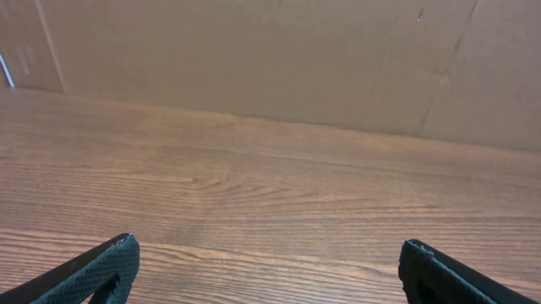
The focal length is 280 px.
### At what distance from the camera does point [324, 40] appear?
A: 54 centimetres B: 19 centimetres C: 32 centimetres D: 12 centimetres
A

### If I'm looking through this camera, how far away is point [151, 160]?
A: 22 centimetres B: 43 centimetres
B

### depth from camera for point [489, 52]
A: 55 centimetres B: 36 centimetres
A

